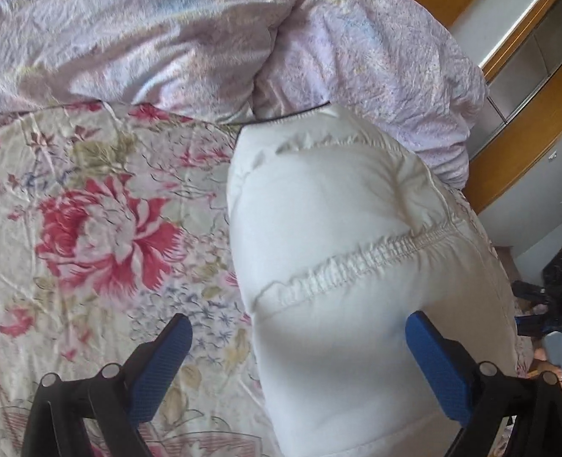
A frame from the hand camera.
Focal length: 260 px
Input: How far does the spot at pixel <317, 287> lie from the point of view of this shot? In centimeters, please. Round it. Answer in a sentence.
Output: In camera coordinates, the spot at pixel <317, 287> has a depth of 12 cm.
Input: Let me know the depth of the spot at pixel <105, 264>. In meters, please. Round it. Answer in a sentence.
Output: The camera sees the spot at pixel <105, 264> at a depth of 0.15 m.
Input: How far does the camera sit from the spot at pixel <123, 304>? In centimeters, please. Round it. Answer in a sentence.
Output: The spot at pixel <123, 304> lies at roughly 15 cm from the camera.
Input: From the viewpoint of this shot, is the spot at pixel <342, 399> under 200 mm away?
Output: Yes.
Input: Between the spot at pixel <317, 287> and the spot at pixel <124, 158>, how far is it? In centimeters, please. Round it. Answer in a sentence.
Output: Measured point to point, the spot at pixel <124, 158> and the spot at pixel <317, 287> are 22 cm apart.
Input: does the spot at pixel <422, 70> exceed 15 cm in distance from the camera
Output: Yes.
